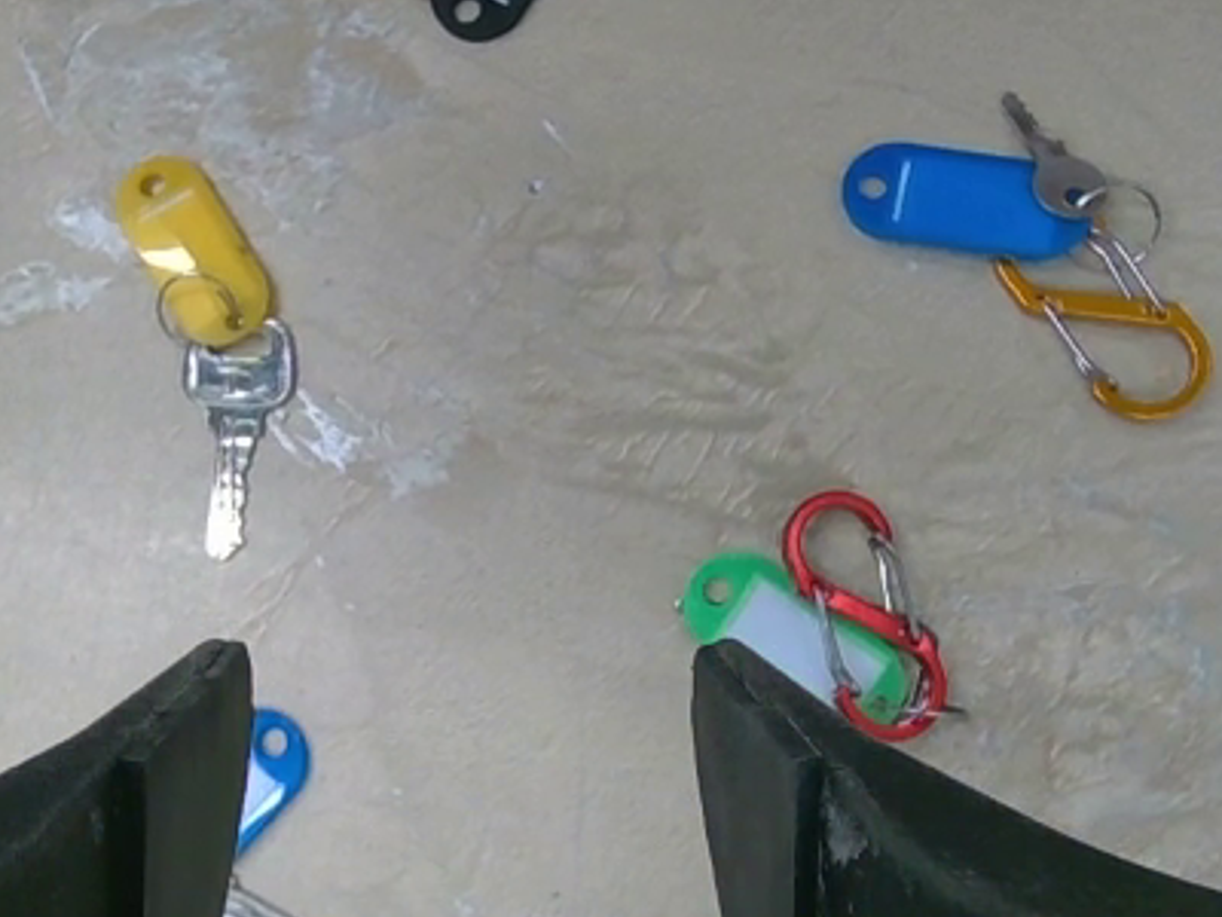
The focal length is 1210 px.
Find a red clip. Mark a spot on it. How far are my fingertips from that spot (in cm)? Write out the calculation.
Where the fingertips would meet: at (469, 666), depth ≈ 15.0 cm
Red clip: at (890, 622), depth ≈ 23.9 cm
Forward = object depth - fingertip depth = 23.9 - 15.0 = 8.9 cm
Right of the fingertips ≈ 8.3 cm
Down from the fingertips ≈ 0.1 cm
Total distance = sqrt(forward^2 + right^2 + down^2) = sqrt(8.9^2 + 8.3^2 + 0.1^2) = 12.2 cm
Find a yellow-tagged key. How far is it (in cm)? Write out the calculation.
Pixel: (209, 279)
Edge pixels: (152, 274), (237, 225)
Apparent size = sqrt((237 - 152)^2 + (274 - 225)^2) = 98 px
Actual size ≈ 2.2 cm
Depth = focal length * actual size / apparent size = 1210 * 2.2 / 98 = 27.2 cm
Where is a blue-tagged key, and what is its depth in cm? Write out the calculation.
Pixel: (908, 194)
Edge pixels: (960, 249), (973, 155)
Apparent size = sqrt((973 - 960)^2 + (249 - 155)^2) = 95 px
Actual size ≈ 2.0 cm
Depth = focal length * actual size / apparent size = 1210 * 2.0 / 95 = 25.5 cm
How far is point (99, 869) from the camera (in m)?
0.090
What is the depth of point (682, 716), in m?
0.250
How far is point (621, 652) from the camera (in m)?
0.253
